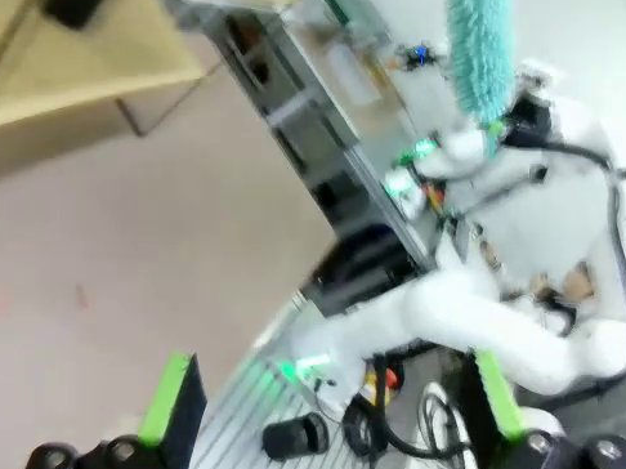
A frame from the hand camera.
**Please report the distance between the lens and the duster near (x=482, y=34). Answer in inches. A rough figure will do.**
The duster near (x=482, y=34) sits about 20 in away.

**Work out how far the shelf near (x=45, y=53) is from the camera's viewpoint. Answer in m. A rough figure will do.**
Maybe 0.41 m.

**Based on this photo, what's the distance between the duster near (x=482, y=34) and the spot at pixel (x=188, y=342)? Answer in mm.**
The distance is about 561 mm.

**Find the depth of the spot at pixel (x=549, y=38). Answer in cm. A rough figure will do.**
I'd say 276 cm.

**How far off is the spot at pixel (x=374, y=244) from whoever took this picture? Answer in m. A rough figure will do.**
That's 2.35 m.

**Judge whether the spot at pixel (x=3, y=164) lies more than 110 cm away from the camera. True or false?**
False.

